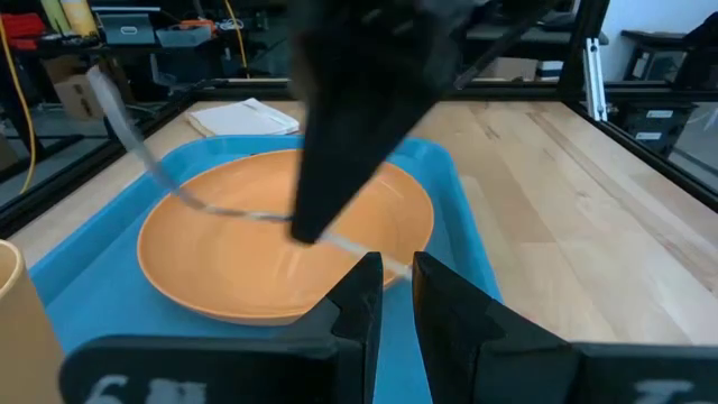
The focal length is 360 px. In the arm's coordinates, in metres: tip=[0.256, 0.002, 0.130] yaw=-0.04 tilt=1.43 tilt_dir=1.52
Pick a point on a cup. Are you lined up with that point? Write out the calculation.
Cup: at (30, 351)
Spot straight below the gripper: below the picture
Error right in the picture ~ -0.154 m
Error up in the picture ~ 0.022 m
Picture right, in the arm's axes = (cos(yaw), sin(yaw)) = (cos(-0.04), sin(-0.04)) = (0.999, -0.040)
Picture up, in the arm's axes = (-sin(yaw), cos(yaw)) = (0.040, 0.999)
Move = error right * picture right + error up * picture up = -0.154 * (0.999, -0.040) + 0.022 * (0.040, 0.999) = (-0.153, 0.028) m
New position = tip + move = (0.256, 0.002) + (-0.153, 0.028) = (0.103, 0.030) m
Distance to move = sqrt((-0.153)**2 + 0.028**2) = 0.156 m
Lined up (within 0.02 m)? 0.156 >= 0.02, so no
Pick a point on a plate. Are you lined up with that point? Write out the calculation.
Plate: at (226, 264)
Spot straight below the gripper: below the picture
Error right in the picture ~ -0.127 m
Error up in the picture ~ 0.166 m
Picture right, in the arm's axes = (cos(yaw), sin(yaw)) = (cos(-0.04), sin(-0.04)) = (0.999, -0.040)
Picture up, in the arm's axes = (-sin(yaw), cos(yaw)) = (0.040, 0.999)
Move = error right * picture right + error up * picture up = -0.127 * (0.999, -0.040) + 0.166 * (0.040, 0.999) = (-0.120, 0.171) m
New position = tip + move = (0.256, 0.002) + (-0.120, 0.171) = (0.136, 0.173) m
Distance to move = sqrt((-0.120)**2 + 0.171**2) = 0.209 m
Lined up (within 0.02 m)? 0.209 >= 0.02, so no
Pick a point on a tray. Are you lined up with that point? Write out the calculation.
Tray: at (98, 295)
Spot straight below the gripper: below the picture
Error right in the picture ~ -0.218 m
Error up in the picture ~ 0.131 m
Picture right, in the arm's axes = (cos(yaw), sin(yaw)) = (cos(-0.04), sin(-0.04)) = (0.999, -0.040)
Picture up, in the arm's axes = (-sin(yaw), cos(yaw)) = (0.040, 0.999)
Move = error right * picture right + error up * picture up = -0.218 * (0.999, -0.040) + 0.131 * (0.040, 0.999) = (-0.213, 0.140) m
New position = tip + move = (0.256, 0.002) + (-0.213, 0.140) = (0.043, 0.142) m
Distance to move = sqrt((-0.213)**2 + 0.140**2) = 0.255 m
Lined up (within 0.02 m)? 0.255 >= 0.02, so no
